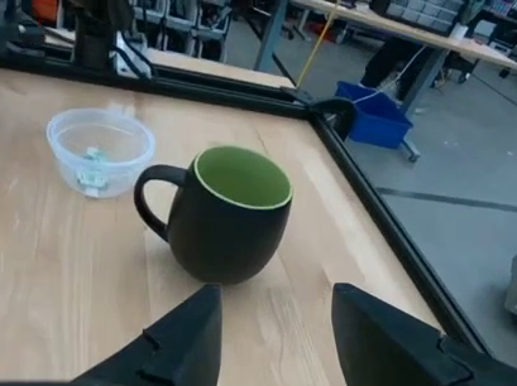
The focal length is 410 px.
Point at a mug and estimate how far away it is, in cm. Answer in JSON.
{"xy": [221, 232], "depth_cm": 31.6}
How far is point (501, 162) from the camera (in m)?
3.200
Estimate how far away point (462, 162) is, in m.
2.975
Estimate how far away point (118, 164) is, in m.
0.388
